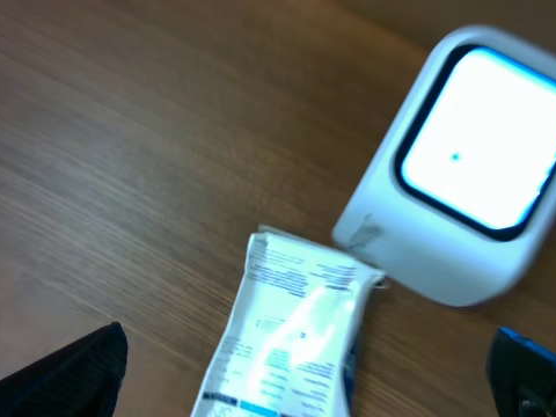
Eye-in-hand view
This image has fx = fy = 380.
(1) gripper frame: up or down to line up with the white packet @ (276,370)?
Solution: down
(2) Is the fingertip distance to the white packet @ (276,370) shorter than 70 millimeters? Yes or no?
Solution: no
